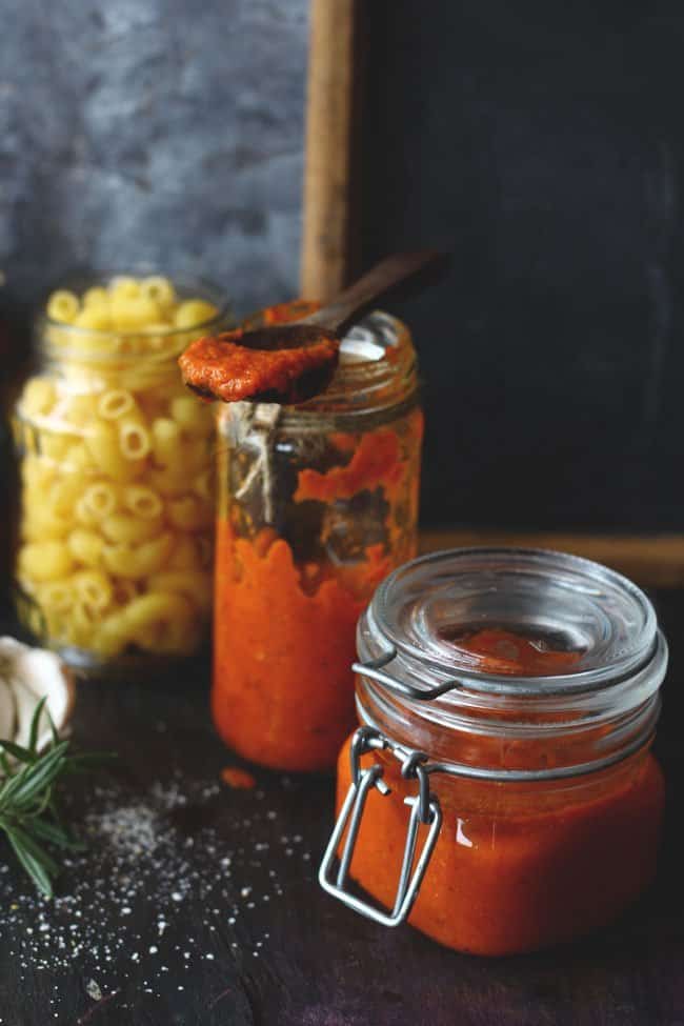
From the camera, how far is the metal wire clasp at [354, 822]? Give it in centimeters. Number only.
61.2
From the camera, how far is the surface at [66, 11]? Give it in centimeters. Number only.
76.2
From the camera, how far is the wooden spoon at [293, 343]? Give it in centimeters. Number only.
65.4
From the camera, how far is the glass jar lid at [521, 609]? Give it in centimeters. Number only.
66.0
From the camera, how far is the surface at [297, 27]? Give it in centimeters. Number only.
75.9
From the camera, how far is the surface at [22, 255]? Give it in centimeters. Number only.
80.2
